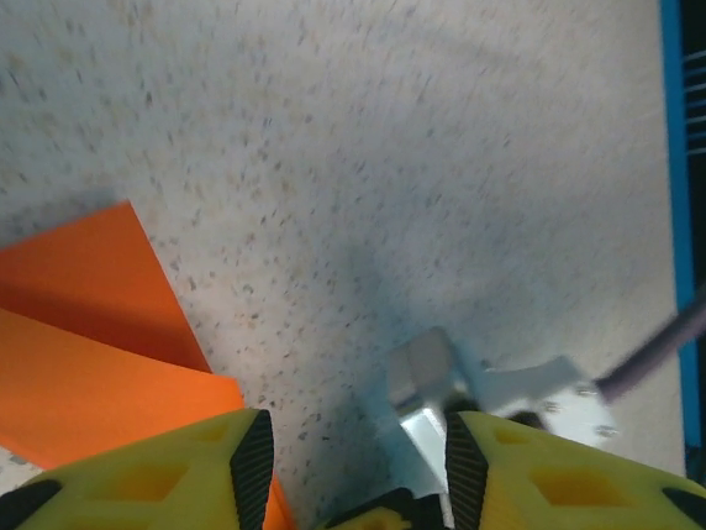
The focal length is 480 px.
(1) Need to know if point x=309, y=62 is further from the camera than point x=536, y=496.
Solution: Yes
(2) At what distance from the camera does point x=289, y=35 appear? In mm, please.
Solution: Roughly 194 millimetres from the viewpoint.
(3) What distance is point x=157, y=199 from the camera at? In mm, please.
Solution: Close to 159 millimetres.
(4) is point x=45, y=126 nearer to camera compared to point x=231, y=135
Solution: Yes
(5) At what distance from the camera does point x=430, y=6 appear? In mm, please.
Solution: Estimated at 251 millimetres.
(6) Calculate the distance from point x=231, y=135 to point x=536, y=496. In mm, please.
Solution: 155 millimetres or so.
